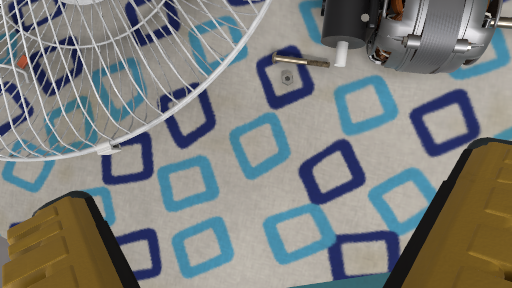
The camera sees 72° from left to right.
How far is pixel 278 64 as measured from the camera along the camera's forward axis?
326 mm

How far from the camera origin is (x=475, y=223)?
0.072 meters

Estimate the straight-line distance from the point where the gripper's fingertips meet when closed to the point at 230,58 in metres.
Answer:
0.159

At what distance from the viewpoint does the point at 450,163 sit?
1.001 ft

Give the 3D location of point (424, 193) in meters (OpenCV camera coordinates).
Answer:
(0.146, 0.043, 0.308)

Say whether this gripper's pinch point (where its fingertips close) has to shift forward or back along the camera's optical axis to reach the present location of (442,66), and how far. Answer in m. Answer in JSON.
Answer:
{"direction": "forward", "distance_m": 0.140}

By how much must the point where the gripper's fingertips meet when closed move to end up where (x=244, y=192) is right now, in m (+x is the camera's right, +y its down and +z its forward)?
(-0.016, 0.025, 0.212)

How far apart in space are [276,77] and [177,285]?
8.48 inches

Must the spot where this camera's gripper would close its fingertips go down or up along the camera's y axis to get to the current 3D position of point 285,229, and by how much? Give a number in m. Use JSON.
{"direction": "down", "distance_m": 0.058}

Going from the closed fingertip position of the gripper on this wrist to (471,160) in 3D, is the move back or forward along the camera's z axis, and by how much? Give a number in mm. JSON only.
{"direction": "back", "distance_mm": 24}

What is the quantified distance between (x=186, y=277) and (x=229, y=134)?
0.140 metres

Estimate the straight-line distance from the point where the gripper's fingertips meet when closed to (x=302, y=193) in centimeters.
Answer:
20.9

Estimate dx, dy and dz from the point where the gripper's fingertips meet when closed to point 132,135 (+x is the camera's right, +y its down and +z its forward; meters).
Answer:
(-0.096, -0.026, 0.144)

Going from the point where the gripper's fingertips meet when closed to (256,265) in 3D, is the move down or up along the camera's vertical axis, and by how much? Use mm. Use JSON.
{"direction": "down", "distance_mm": 92}

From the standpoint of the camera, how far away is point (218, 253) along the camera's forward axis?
0.331 m

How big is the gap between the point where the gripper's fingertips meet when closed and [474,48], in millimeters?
207

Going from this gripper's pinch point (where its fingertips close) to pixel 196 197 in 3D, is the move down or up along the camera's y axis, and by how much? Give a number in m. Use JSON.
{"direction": "down", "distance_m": 0.031}

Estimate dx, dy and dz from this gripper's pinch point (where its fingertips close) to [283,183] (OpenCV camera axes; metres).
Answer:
(0.020, 0.016, 0.207)

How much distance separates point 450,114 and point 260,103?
0.165 metres

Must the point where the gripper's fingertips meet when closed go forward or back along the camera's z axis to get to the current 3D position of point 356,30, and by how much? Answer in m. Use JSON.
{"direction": "forward", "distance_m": 0.134}
